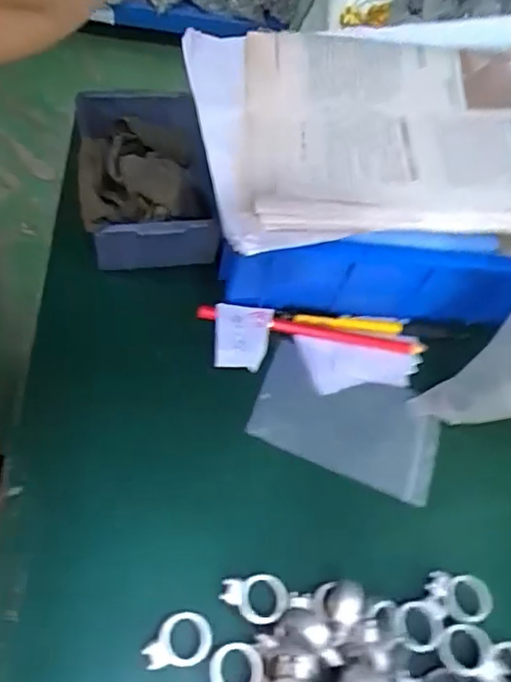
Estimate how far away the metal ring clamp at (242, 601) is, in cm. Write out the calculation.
Endpoints: (219, 598), (289, 598)
Physical size ≈ 4.0 cm
Size in the image = 289 - 219 = 70 px
Focal length ≈ 570 px
Distance = focal length × physical size / size in the image = 570 × 4.0 / 70 = 32.6 cm
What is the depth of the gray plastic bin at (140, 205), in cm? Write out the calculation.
Endpoints: (147, 92), (147, 268)
Physical size ≈ 14.1 cm
Size in the image = 268 - 92 = 176 px
Distance = focal length × physical size / size in the image = 570 × 14.1 / 176 = 45.7 cm
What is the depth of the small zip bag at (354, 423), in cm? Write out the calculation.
Endpoints: (261, 386), (435, 459)
Physical size ≈ 13.2 cm
Size in the image = √((435 - 261)² + (459 - 386)²) = 189 px
Distance = focal length × physical size / size in the image = 570 × 13.2 / 189 = 39.8 cm
